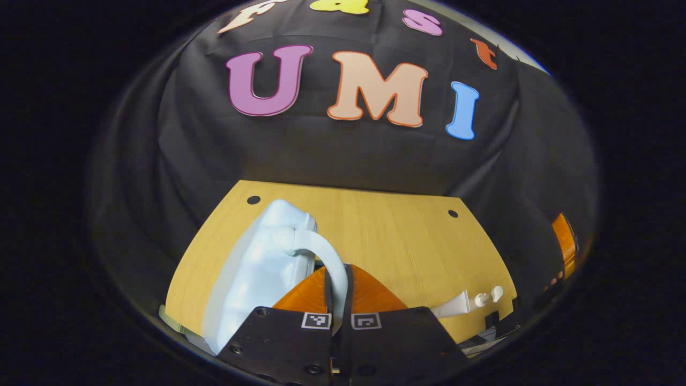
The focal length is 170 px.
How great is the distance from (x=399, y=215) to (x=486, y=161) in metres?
0.602

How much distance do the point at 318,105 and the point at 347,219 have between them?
438 millimetres

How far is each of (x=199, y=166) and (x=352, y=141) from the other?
2.296 feet

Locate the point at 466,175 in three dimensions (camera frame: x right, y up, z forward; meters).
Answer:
(0.625, 0.120, 0.692)

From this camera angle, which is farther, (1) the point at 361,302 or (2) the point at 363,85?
(2) the point at 363,85

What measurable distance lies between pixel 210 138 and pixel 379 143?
67.5 cm

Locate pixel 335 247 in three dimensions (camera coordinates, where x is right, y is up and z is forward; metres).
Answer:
(-0.018, -0.168, 0.470)

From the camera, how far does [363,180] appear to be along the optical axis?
698 mm

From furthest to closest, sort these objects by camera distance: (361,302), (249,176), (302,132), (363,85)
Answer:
1. (249,176)
2. (302,132)
3. (363,85)
4. (361,302)

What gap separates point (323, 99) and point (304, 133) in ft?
0.493

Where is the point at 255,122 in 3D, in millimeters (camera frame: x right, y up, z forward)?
(-302, 291, 492)

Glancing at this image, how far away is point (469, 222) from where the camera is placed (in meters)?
0.596

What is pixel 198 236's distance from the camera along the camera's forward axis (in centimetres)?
40.2

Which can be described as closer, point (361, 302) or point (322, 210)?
point (361, 302)

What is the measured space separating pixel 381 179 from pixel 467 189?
1.632ft

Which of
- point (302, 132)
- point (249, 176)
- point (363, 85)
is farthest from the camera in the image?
point (249, 176)

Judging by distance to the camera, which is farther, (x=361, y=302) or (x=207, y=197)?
(x=207, y=197)

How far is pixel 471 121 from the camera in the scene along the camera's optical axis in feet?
1.657

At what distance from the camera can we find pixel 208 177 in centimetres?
62.6

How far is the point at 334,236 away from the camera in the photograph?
508 millimetres

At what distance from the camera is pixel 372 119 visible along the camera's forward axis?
1.709 ft

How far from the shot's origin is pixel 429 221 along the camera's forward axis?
594 mm

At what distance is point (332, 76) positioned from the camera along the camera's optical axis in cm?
40.6
